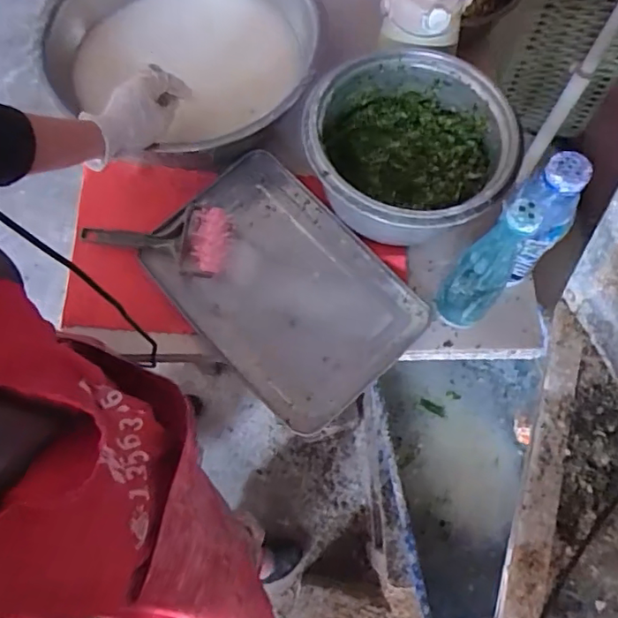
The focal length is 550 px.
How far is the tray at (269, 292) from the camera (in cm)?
70.3
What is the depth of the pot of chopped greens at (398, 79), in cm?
69.1
